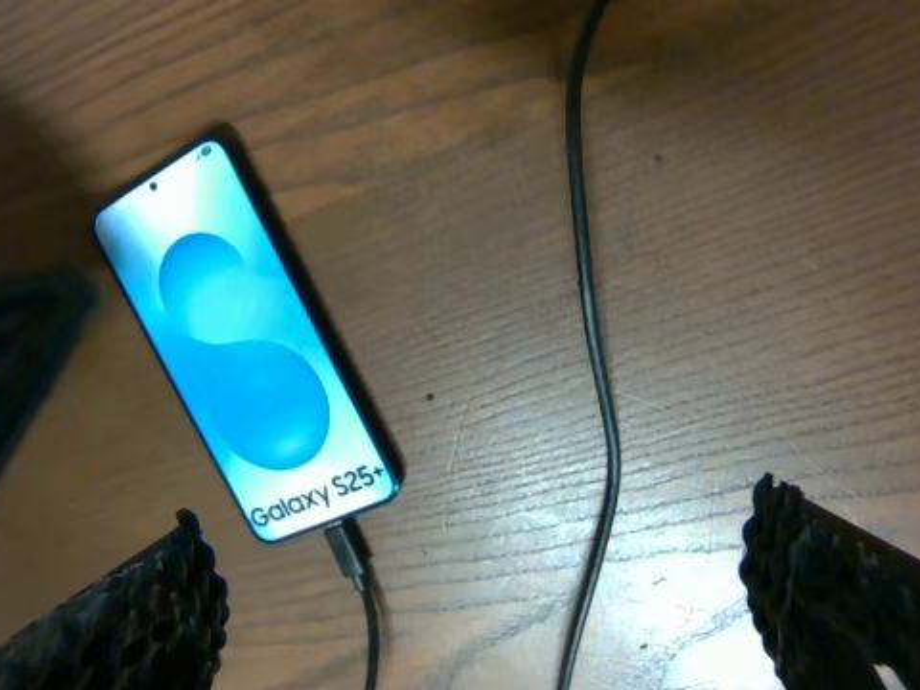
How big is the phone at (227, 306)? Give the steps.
Real size ≈ 15.7 cm
Opposite edges: (158, 167), (334, 520)
Apparent size = √((334 − 158)² + (520 − 167)²) = 394 px
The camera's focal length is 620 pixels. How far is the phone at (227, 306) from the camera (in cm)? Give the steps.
Depth = focal length × real size / apparent size = 620 × 15.7 / 394 = 24.7 cm
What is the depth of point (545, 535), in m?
0.246
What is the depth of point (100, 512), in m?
0.293
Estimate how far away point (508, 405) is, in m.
0.239
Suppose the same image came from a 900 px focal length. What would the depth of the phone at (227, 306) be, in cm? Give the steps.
Depth = focal length × real size / apparent size = 900 × 15.7 / 394 = 35.9 cm
